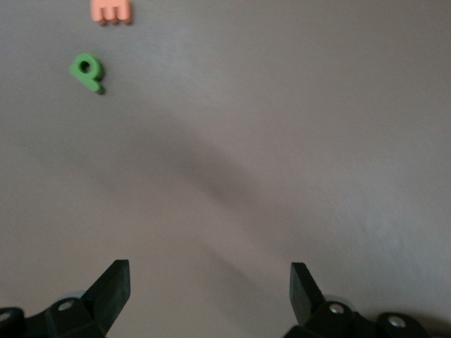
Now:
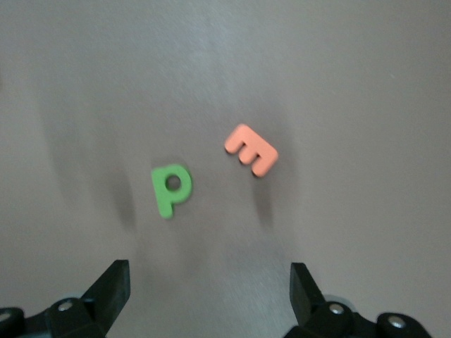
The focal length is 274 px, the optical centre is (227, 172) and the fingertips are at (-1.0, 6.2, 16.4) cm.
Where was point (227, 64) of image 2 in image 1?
out of view
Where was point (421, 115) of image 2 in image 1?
out of view
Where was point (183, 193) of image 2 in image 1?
[95, 68]
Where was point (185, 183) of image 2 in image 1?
[92, 62]
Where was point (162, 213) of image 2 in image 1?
[91, 88]
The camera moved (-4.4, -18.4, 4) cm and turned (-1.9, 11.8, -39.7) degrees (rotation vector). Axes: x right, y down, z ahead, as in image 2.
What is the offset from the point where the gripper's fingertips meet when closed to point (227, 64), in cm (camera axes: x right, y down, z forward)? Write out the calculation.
Same point in image 1: out of view, so can't triangulate
Depth ≈ 17.6 cm
Right of the camera = (x − centre x) × depth ÷ focal length = (227 − 227) × 17.6 ÷ 274 = 0.0 cm
Down from the camera = (y − centre y) × depth ÷ focal length = (64 − 172) × 17.6 ÷ 274 = -6.9 cm
Offset = (right, down, depth) − fingertips = (0.0, -6.9, 17.6) − (-1.0, 6.2, 16.4) = (1.0, -13.1, 1.2) cm
Is that point where the fingertips would close? no
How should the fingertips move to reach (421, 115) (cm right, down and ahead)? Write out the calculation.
Same point in image 1: out of view, so can't triangulate
Depth ≈ 18.4 cm
Right of the camera = (x − centre x) × depth ÷ focal length = (421 − 227) × 18.4 ÷ 274 = 13.0 cm
Down from the camera = (y − centre y) × depth ÷ focal length = (115 − 172) × 18.4 ÷ 274 = -3.8 cm
Offset = (right, down, depth) − fingertips = (13.0, -3.8, 18.4) − (-1.0, 6.2, 16.4) = (14.0, -10.0, 2.0) cm
Is that point where the fingertips would close? no
